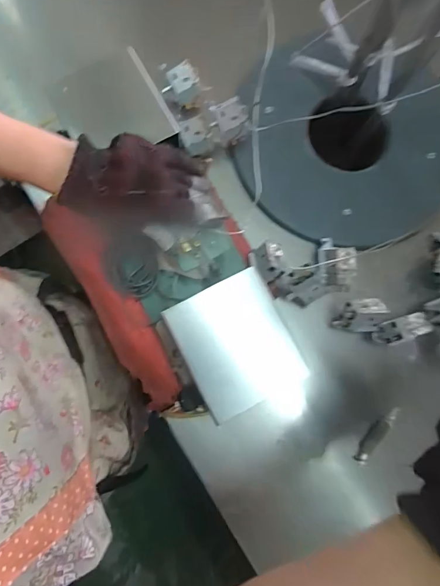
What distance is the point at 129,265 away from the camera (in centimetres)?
45.8

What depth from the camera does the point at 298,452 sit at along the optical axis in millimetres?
468

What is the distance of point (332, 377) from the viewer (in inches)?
19.79

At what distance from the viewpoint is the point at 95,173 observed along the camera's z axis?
32.6 centimetres

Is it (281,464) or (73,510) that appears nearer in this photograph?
(73,510)

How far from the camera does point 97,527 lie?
259 mm

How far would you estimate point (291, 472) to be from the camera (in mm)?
458

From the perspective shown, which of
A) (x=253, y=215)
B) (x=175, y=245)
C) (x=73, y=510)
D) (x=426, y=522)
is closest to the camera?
(x=73, y=510)

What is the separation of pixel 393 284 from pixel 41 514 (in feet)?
1.54

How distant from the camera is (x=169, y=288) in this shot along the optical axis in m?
0.46

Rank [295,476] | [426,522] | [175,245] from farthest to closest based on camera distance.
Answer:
[295,476] → [175,245] → [426,522]

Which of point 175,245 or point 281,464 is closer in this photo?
point 175,245

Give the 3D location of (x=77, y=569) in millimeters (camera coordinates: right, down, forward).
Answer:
(-91, 173, 238)

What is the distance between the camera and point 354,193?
0.50m

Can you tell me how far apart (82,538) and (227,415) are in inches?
10.68

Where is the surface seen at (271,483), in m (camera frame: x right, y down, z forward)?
(0.058, 0.221, 0.457)

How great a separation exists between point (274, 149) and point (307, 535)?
45.1 centimetres

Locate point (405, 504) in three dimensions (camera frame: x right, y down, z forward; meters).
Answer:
(0.145, 0.166, 0.319)

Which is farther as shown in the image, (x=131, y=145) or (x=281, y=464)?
(x=281, y=464)

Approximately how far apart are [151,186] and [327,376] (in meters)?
0.33

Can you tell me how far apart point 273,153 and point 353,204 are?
126mm

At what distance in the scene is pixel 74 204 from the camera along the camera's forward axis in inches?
13.15

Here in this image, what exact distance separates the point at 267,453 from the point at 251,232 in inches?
11.03
